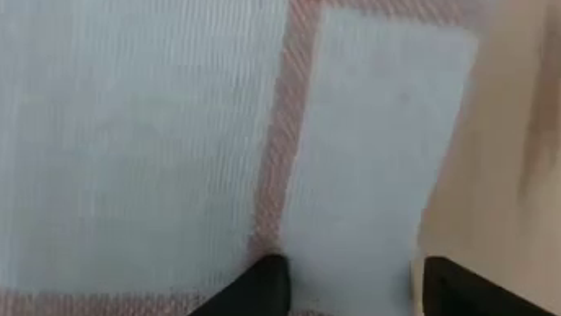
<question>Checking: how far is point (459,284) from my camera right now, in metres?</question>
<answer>Maybe 0.089 metres.</answer>
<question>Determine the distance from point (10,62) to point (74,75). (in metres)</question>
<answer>They're about 0.010 metres apart.</answer>
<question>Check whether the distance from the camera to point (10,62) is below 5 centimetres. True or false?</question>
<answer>false</answer>
